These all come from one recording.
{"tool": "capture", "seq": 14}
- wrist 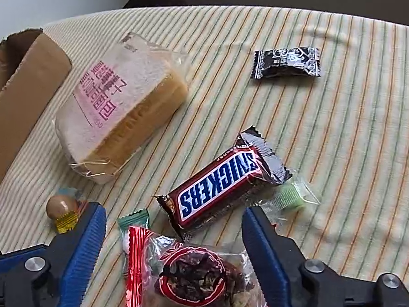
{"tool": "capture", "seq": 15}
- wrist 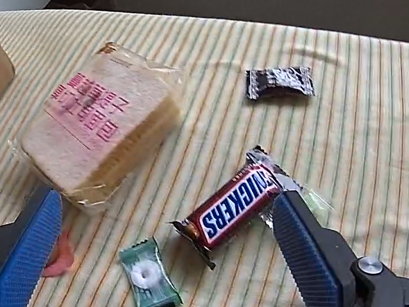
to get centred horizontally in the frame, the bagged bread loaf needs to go right.
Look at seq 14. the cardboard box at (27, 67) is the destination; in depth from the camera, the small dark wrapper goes farther
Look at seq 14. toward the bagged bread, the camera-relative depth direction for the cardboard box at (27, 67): closer
